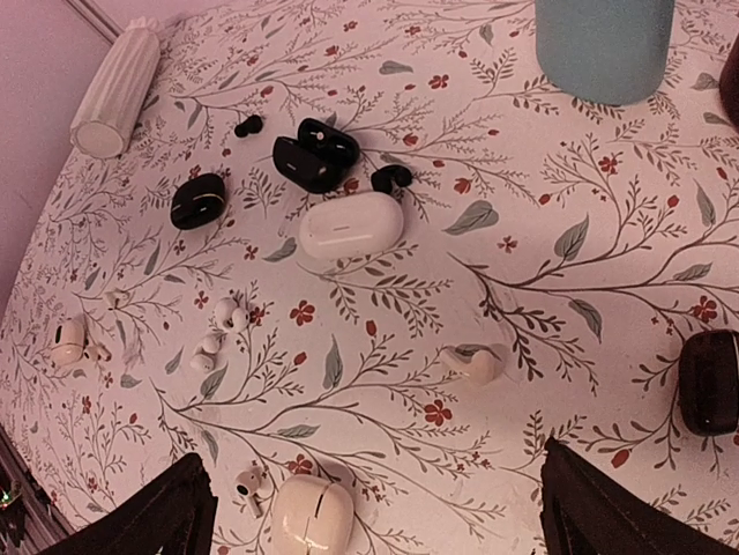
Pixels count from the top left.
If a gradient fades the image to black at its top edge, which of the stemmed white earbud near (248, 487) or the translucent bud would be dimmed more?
The translucent bud.

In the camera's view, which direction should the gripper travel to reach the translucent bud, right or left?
Right.

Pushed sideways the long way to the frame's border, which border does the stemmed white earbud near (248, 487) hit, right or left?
Right.

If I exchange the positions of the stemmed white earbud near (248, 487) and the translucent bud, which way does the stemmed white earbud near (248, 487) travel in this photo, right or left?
Right.

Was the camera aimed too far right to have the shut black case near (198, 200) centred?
Yes.

